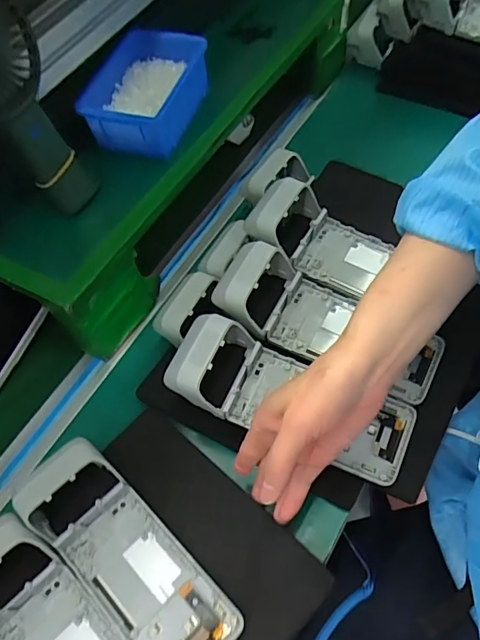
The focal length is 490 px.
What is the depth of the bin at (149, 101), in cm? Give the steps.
Edge pixels: (80, 96), (206, 95)
Physical span ≈ 13.8 cm
Apparent span = √((206 - 80)² + (96 - 95)²) = 126 px
Distance = focal length × physical span / apparent span = 490 × 13.8 / 126 = 53.7 cm
